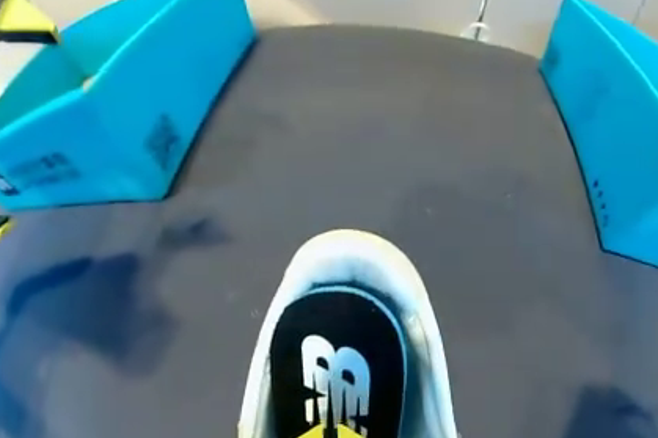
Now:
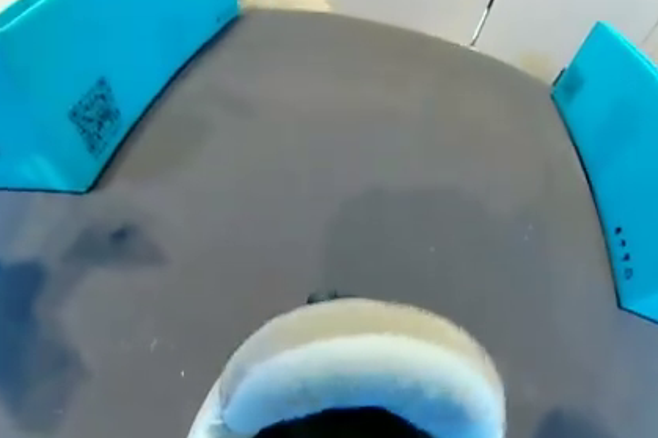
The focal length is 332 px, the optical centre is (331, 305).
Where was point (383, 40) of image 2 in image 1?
[384, 44]
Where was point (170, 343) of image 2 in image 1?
[245, 296]
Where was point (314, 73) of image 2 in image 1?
[329, 85]
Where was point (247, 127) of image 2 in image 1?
[283, 138]
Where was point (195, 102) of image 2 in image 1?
[238, 121]
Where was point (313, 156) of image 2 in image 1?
[335, 155]
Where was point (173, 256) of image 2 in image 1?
[241, 238]
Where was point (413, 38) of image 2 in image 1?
[410, 37]
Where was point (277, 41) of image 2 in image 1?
[294, 59]
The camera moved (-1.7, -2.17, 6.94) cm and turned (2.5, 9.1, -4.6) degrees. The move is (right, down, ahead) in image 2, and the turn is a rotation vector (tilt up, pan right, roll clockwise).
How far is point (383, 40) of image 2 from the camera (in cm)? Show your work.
Same point in image 1: (384, 44)
Lens distortion: too large to triangulate
Estimated depth: about 27.5 cm
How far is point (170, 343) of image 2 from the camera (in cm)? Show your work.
Same point in image 1: (245, 296)
Lens distortion: too large to triangulate
Estimated depth: about 15.3 cm
